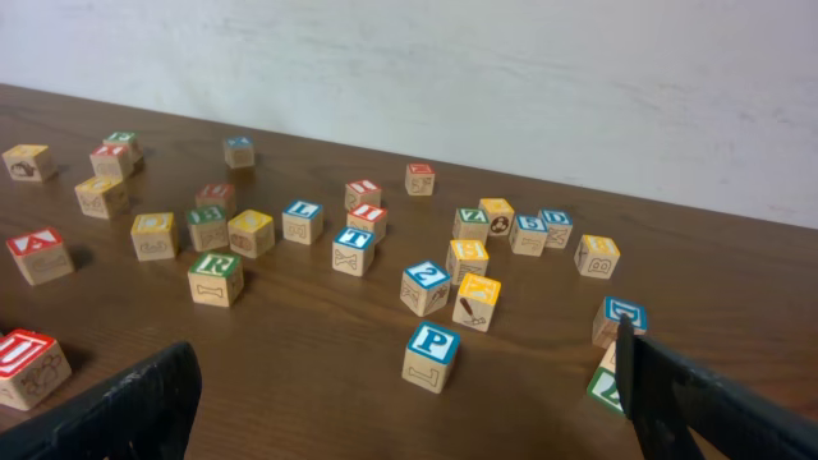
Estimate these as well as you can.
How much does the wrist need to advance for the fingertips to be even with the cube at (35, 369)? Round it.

11 cm.

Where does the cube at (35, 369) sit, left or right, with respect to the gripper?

Left.

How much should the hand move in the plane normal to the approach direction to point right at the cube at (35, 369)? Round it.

Left 21 cm, then down 10 cm.

